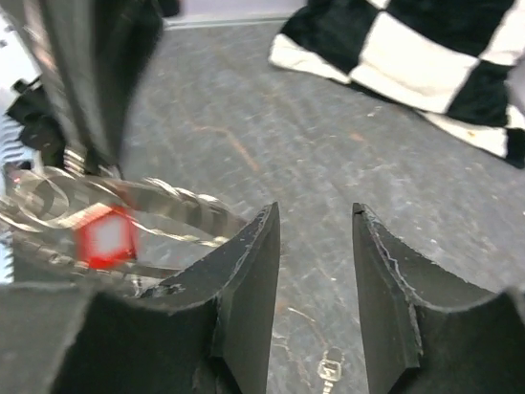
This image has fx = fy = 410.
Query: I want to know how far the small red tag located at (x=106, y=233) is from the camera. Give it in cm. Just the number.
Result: 17.6
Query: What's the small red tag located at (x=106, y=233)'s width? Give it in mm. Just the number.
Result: 27
